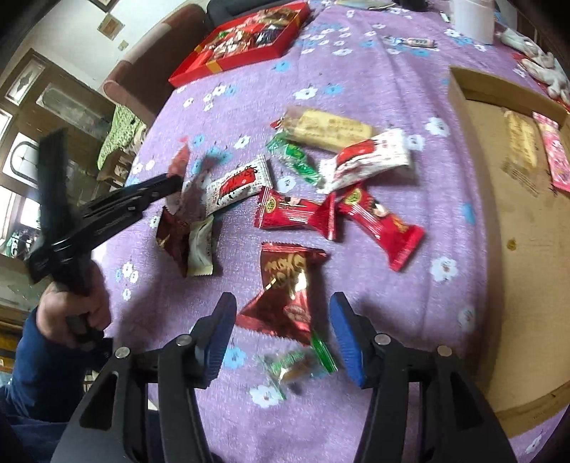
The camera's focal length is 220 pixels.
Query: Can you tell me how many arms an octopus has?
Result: Eight
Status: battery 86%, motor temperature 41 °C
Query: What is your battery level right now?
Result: 86%
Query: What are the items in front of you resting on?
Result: A purple floral tablecloth
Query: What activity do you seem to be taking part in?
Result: Picking up or sorting wrapped candies
Query: Find the depth of the spot at (133, 136). I need it in centimetres. Number only.
Result: 132.3
Query: does the red foil packet at (285, 270) sit closer to the lens than the spot at (172, 70) does
Result: yes
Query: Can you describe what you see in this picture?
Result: Shiny wrapped candies are scattered on a purple floral tablecloth beside a large tan container, with black gripper fingers at the bottom and a hand holding another black gripper device at the left.
